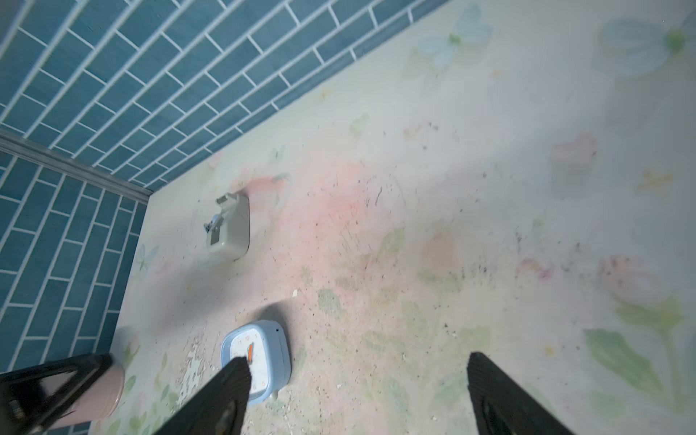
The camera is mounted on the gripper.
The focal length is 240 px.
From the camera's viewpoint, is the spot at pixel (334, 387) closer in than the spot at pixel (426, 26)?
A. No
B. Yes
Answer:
B
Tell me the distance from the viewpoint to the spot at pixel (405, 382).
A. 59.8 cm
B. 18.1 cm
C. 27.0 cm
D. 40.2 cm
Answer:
C
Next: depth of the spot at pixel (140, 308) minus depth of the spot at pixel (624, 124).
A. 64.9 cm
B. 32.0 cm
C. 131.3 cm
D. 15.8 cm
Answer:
B
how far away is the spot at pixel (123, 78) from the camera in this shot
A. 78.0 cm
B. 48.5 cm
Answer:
B
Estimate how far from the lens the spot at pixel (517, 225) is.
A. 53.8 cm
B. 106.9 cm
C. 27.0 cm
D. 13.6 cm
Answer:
C
